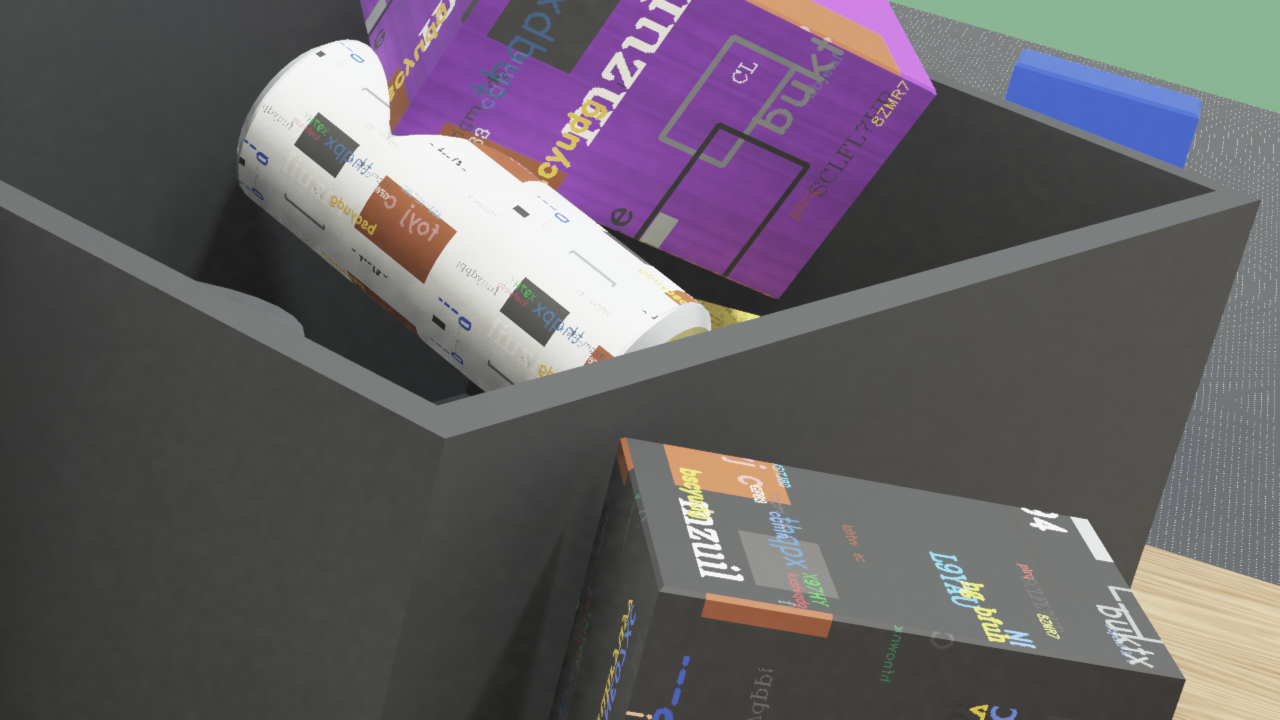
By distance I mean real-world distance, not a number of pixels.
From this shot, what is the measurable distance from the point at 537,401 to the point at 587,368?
2.4 centimetres

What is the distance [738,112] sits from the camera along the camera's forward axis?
0.709 m

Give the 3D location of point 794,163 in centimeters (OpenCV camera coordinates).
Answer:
(4.2, -5.4, 72.3)

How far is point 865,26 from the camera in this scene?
0.725 metres

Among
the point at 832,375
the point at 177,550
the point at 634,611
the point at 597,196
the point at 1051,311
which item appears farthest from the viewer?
the point at 597,196

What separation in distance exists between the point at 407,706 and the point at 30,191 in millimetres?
285

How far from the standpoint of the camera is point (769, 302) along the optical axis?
2.804ft

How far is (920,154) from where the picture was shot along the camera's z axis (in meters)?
0.815

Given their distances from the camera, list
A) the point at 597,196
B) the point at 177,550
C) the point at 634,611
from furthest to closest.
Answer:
the point at 597,196 > the point at 177,550 > the point at 634,611

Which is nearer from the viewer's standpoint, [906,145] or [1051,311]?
[1051,311]

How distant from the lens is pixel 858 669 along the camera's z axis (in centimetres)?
44.9

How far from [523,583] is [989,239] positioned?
0.341m

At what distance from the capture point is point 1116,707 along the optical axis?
1.502 ft

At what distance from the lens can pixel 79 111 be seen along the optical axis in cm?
71.8

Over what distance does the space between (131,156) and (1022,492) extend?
26.5 centimetres

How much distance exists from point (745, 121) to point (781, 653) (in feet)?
0.945

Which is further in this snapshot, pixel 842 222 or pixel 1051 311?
pixel 842 222

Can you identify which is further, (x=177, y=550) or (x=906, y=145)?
(x=906, y=145)

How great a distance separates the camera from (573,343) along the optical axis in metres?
0.662

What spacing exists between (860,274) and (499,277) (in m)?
0.194

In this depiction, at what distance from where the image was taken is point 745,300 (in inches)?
33.85

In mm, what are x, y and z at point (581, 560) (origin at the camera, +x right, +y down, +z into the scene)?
(-11, 39, 515)

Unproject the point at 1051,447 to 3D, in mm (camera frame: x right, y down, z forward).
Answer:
(110, 23, 704)
